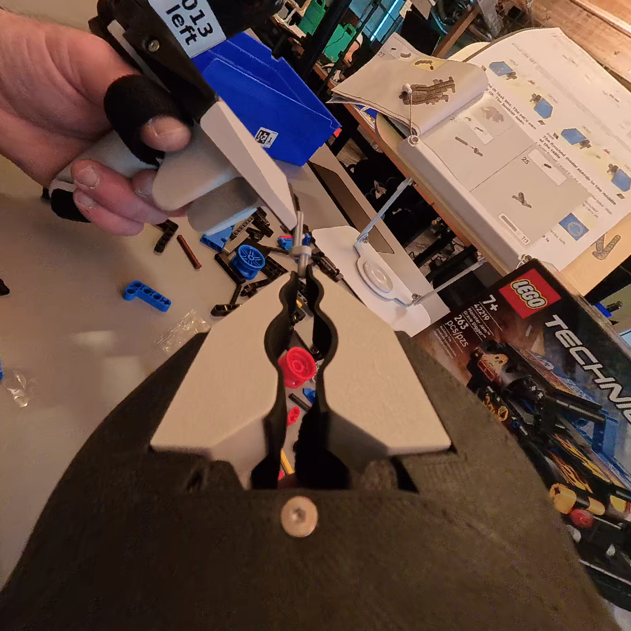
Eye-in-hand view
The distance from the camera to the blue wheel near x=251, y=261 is 31 cm.
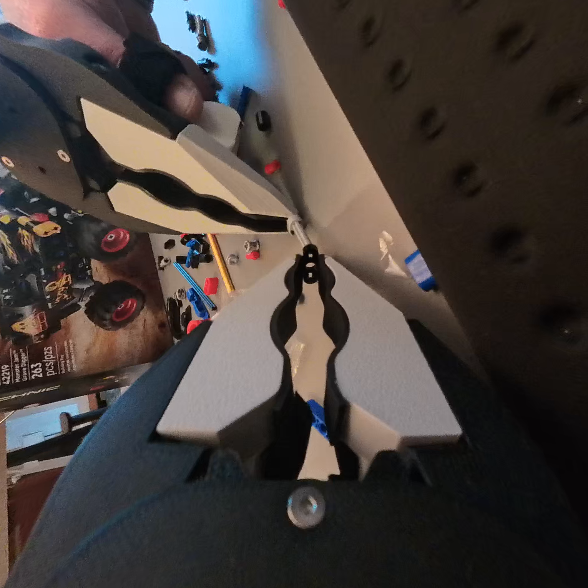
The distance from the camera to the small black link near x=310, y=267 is 14 cm.
